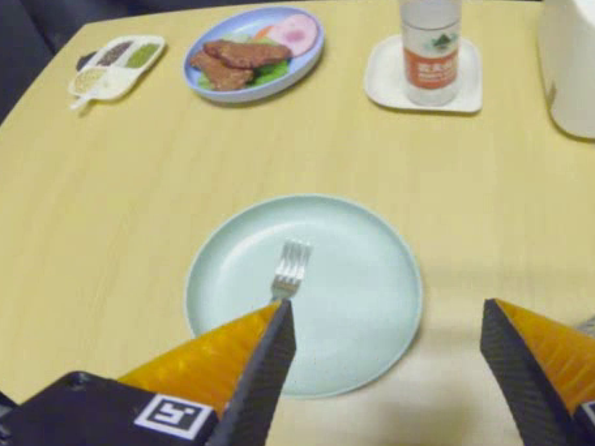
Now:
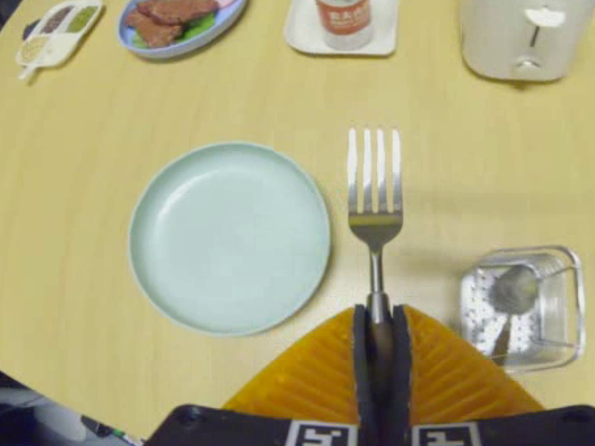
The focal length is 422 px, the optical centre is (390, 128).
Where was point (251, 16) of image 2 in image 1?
[327, 66]
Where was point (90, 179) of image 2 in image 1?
[142, 221]
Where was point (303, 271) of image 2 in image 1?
[389, 332]
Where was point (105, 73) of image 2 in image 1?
[166, 112]
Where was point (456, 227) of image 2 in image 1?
[550, 290]
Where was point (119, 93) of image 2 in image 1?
[181, 134]
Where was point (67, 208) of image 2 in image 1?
[111, 248]
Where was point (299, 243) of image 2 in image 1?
[384, 301]
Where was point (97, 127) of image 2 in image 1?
[154, 167]
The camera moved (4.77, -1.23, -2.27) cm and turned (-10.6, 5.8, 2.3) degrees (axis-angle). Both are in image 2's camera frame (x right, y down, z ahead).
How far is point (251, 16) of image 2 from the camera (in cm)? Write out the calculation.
Match in image 1: (327, 66)
Lens distortion: too large to triangulate
Estimated depth ~ 53.9 cm
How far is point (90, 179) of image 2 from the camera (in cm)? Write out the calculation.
Match in image 1: (142, 221)
Lens distortion: too large to triangulate
Estimated depth ~ 40.3 cm
